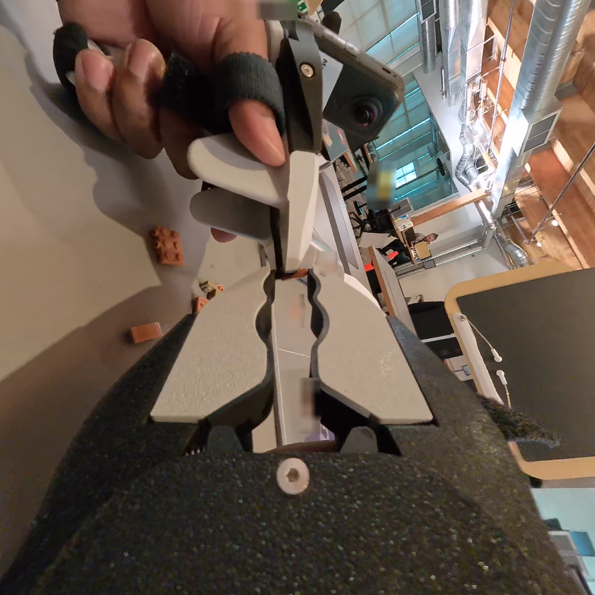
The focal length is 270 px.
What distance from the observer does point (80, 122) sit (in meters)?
0.15

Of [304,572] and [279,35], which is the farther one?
[279,35]

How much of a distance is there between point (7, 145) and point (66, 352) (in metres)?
0.10

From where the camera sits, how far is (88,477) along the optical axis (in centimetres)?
5.2

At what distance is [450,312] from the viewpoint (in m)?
0.55

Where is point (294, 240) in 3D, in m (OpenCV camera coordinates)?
(-0.002, -0.027, 0.127)

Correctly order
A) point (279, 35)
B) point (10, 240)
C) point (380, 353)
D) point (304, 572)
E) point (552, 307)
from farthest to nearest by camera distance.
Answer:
point (552, 307) → point (279, 35) → point (10, 240) → point (380, 353) → point (304, 572)

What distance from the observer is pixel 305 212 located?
4.94 inches

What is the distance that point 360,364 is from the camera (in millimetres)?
78

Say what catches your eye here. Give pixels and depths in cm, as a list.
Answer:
- small plate (145,332): 13.9 cm
- thicker brown brick (166,246): 16.5 cm

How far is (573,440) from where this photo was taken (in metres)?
0.43

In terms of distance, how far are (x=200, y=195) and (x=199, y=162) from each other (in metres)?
0.04

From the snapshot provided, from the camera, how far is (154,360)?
0.251 ft

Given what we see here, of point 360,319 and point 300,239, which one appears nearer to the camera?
point 360,319

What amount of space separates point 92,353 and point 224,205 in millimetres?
100

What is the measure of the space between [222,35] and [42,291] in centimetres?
13.6

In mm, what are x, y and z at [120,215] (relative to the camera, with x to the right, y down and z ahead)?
(-102, -47, 152)

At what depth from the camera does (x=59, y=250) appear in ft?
0.40
